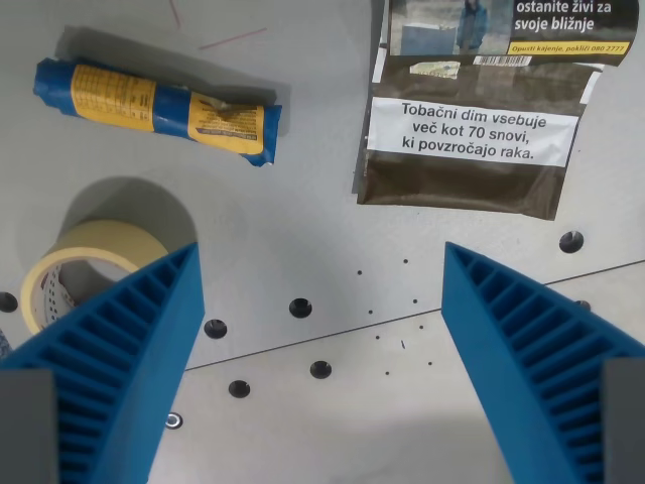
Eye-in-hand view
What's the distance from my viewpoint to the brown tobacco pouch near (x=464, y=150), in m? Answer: Approximately 0.420 m.
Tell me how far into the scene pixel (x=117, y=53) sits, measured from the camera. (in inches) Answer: About 15.6 in.
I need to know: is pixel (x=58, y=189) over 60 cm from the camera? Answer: no
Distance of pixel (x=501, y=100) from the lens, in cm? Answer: 40.6 cm.
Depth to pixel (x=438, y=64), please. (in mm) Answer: 389 mm from the camera.
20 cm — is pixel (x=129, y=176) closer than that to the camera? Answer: no
